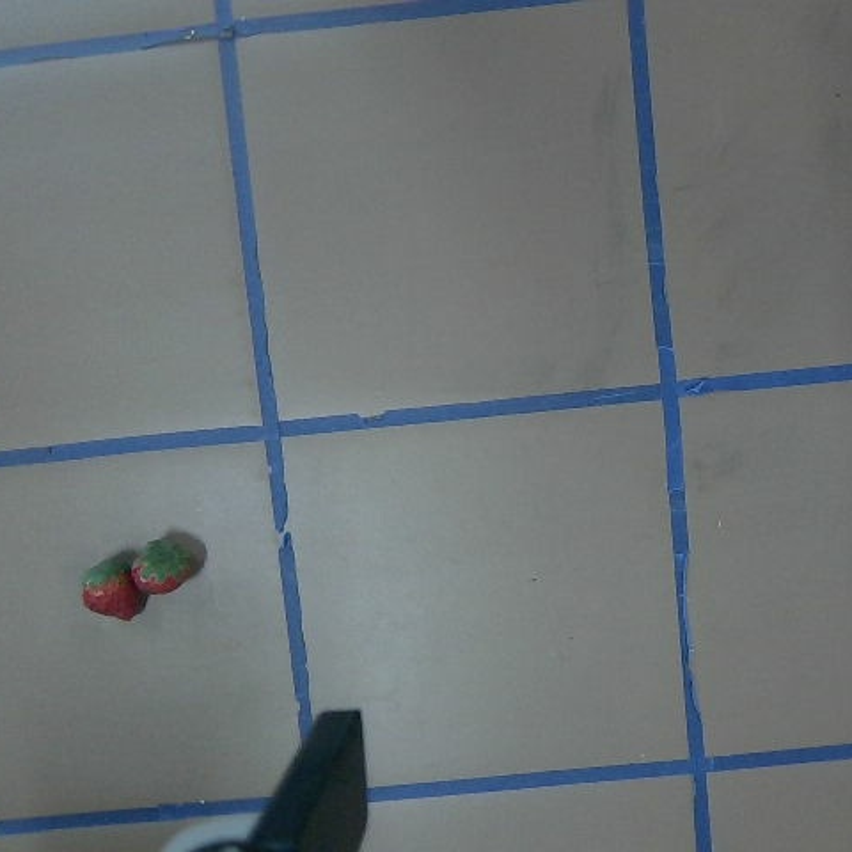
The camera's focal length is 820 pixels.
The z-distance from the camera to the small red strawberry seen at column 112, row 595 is 48.7 cm.
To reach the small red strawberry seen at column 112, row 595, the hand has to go left.
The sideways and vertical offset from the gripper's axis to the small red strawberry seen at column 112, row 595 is 27.3 cm to the left and 7.5 cm down.
